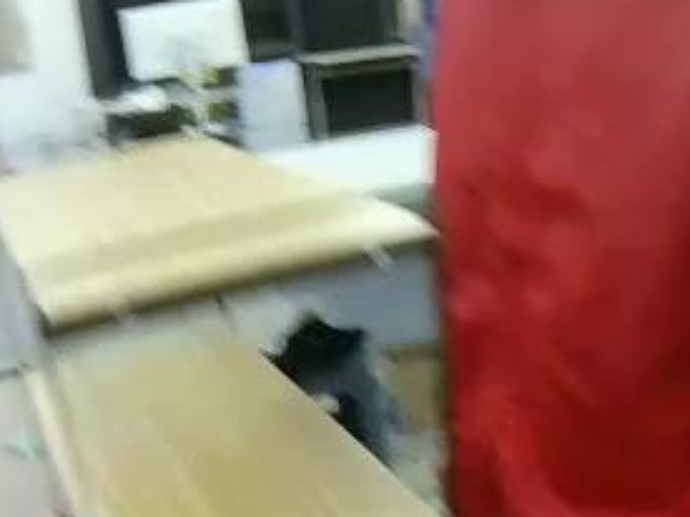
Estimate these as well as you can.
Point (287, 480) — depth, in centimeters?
58.6 cm
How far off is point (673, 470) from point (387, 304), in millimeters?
3113 mm
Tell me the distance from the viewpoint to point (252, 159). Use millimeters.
686 mm
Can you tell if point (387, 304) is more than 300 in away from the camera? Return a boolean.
False
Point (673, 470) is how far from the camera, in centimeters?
65.0 cm
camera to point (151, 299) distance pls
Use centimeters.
40.3 cm
